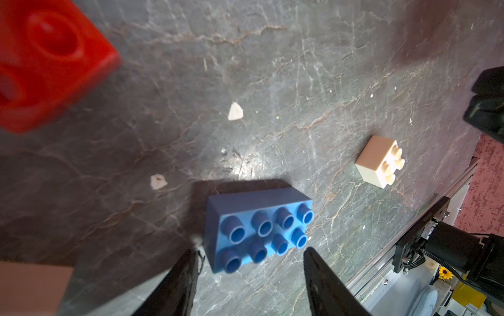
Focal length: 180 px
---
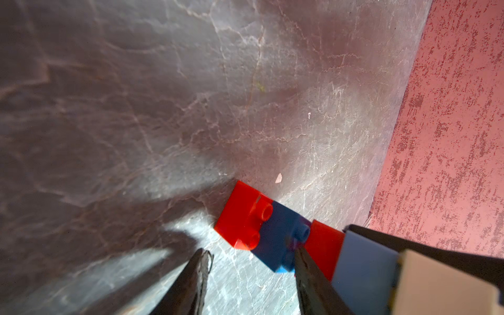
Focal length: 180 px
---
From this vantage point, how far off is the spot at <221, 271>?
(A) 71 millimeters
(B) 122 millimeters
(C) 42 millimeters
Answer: B
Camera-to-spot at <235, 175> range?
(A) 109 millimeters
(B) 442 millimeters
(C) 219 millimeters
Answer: A
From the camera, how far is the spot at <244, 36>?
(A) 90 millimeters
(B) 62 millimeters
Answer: A
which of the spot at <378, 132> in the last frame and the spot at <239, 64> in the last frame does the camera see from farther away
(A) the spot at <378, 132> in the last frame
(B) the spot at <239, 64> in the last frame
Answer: A
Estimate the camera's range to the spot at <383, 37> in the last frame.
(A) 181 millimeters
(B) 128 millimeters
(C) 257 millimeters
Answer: C
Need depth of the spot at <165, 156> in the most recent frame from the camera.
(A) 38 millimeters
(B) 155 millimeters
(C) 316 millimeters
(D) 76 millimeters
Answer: D
